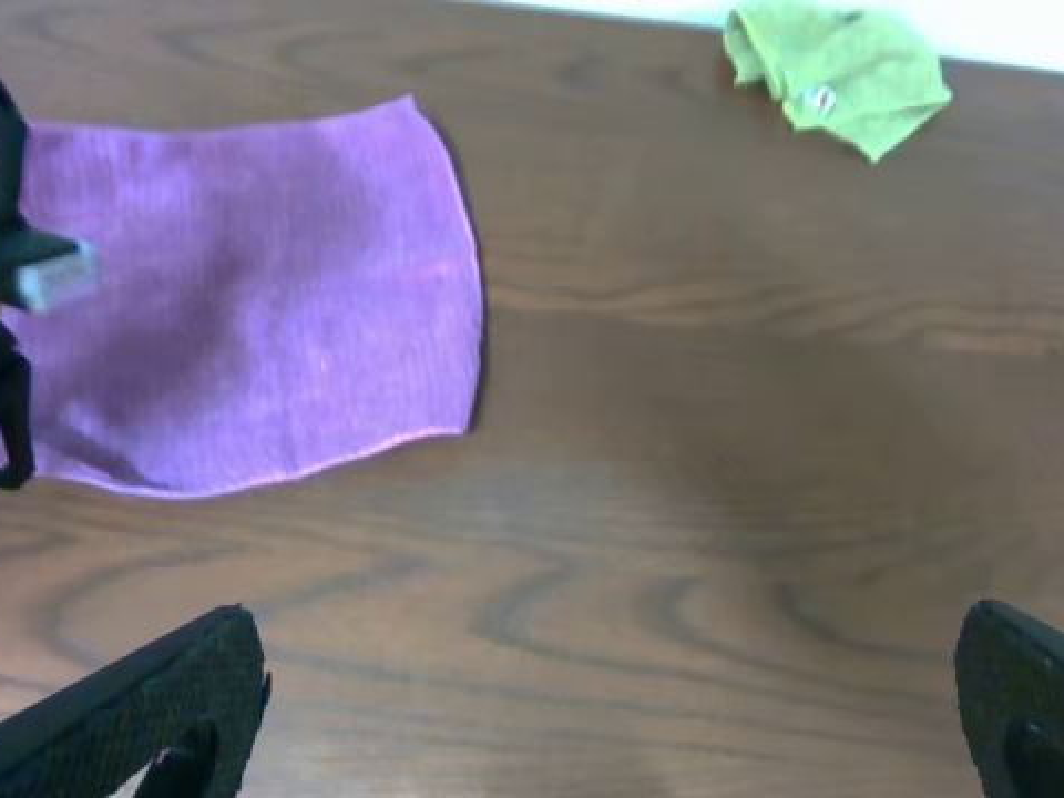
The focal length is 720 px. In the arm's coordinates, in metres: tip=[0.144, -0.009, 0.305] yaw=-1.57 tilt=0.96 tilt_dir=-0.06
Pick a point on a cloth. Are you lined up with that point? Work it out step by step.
Cloth: pixel (262, 355)
Where the gripper would land, going straight down: (538, 774)
Offset right in the image: about -0.192 m
Offset up in the image: about 0.235 m
Image right, in the arm's axes = (cos(yaw), sin(yaw)) = (cos(-1.57), sin(-1.57)) = (0.001, -1.000)
Image up, in the arm's axes = (-sin(yaw), cos(yaw)) = (1.000, 0.001)
Move = offset right * image right + offset up * image up = -0.192 * (0.001, -1.000) + 0.235 * (1.000, 0.001) = (0.235, 0.192) m
Target = tip + move = (0.144, -0.009) + (0.235, 0.192) = (0.379, 0.183) m
Distance to move = sqrt(0.235^2 + 0.192^2) = 0.303 m
Lined up (within 0.02 m)? 0.303 >= 0.02, so no
